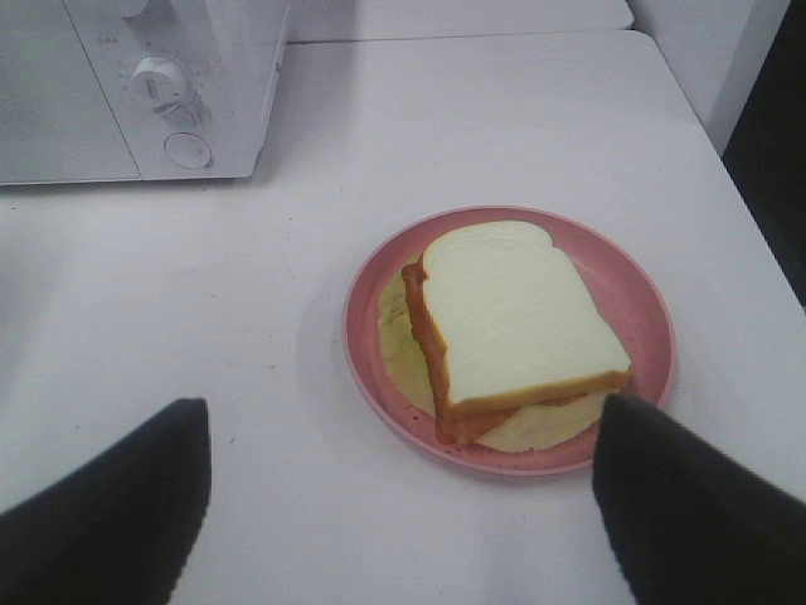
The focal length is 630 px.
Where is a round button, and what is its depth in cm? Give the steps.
Pixel: (189, 150)
Opposite edges: (165, 150), (210, 150)
Apparent span = 210 - 165 = 45 px
Real span ≈ 3.6 cm
Distance from the camera = focal length * real span / apparent span = 630 * 3.6 / 45 = 50.4 cm
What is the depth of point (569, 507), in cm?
35.5
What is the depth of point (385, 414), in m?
0.373
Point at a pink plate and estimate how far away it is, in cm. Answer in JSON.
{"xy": [627, 299], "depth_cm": 43.2}
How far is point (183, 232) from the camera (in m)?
0.509
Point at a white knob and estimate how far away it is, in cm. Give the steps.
Pixel: (160, 82)
Opposite edges: (141, 99), (181, 67)
Apparent span = sqrt((181 - 141)^2 + (99 - 67)^2) = 51 px
Real span ≈ 3.6 cm
Distance from the camera = focal length * real span / apparent span = 630 * 3.6 / 51 = 44.5 cm
